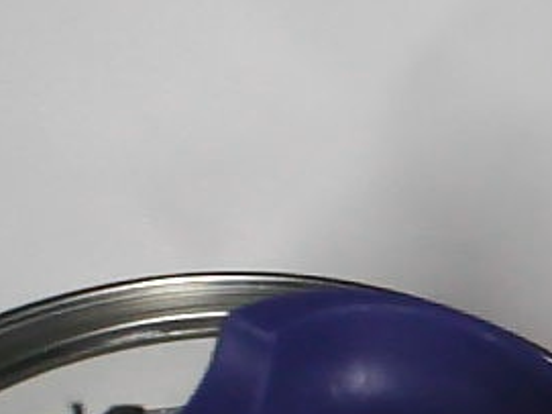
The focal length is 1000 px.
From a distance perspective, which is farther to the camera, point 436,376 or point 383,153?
point 383,153

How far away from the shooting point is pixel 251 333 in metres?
0.118

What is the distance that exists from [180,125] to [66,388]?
0.141 m

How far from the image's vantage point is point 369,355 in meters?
0.122

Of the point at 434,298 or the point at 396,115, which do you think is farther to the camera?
the point at 434,298

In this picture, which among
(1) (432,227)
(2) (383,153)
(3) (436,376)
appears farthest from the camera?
(1) (432,227)

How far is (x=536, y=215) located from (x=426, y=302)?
12.67 inches

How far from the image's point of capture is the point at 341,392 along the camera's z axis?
0.120 meters

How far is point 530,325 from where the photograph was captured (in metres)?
0.474

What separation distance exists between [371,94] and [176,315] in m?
0.219

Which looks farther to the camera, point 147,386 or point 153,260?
point 147,386

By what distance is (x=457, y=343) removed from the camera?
123 mm

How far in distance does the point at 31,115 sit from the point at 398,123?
135 millimetres

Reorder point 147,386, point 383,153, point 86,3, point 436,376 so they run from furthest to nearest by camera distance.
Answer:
point 147,386 → point 383,153 → point 86,3 → point 436,376

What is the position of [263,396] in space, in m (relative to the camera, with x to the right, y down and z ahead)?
(-0.001, 0.021, 0.115)

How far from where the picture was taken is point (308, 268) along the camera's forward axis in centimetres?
43.0

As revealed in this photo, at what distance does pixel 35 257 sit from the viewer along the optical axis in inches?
15.90

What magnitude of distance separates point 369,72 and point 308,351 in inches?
10.54

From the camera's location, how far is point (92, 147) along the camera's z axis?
37.8 centimetres

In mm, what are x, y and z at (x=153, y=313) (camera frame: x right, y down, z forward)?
(-21, 18, 180)

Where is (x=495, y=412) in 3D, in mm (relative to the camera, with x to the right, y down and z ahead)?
(26, 25, 119)

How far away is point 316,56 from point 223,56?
3.4cm

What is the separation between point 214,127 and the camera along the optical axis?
381 millimetres
